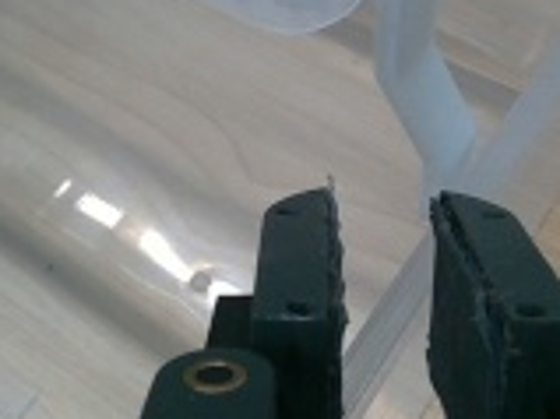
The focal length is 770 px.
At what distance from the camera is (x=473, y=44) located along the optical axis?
0.841ft

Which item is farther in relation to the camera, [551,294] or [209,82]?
[209,82]

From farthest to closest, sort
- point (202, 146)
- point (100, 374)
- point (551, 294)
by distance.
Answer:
point (202, 146) → point (100, 374) → point (551, 294)

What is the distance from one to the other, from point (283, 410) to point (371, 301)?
0.460 feet

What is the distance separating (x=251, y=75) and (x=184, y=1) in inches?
1.88

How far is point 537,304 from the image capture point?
7.6cm

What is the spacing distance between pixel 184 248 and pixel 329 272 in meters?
0.15

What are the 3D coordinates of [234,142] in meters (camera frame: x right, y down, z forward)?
(-0.015, -0.022, 0.253)

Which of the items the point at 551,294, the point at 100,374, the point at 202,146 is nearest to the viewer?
the point at 551,294

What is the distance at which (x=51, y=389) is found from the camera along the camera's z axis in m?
0.22

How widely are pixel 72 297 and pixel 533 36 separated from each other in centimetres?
17.2

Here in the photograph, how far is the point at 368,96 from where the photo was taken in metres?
0.25

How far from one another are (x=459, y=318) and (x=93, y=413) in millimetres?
154

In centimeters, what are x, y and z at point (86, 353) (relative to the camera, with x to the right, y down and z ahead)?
(-5.6, 4.2, 22.5)

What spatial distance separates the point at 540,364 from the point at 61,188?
20.8cm

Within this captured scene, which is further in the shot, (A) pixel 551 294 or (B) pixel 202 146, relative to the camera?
(B) pixel 202 146

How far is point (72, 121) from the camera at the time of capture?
27.0 cm

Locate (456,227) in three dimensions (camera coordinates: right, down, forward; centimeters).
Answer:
(2.3, 0.2, 9.8)

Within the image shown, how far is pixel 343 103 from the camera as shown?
9.97 inches

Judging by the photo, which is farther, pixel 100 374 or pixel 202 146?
pixel 202 146

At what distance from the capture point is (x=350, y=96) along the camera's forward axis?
25.5 centimetres

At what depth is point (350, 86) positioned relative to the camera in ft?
0.84

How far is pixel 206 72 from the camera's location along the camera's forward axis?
0.27 metres
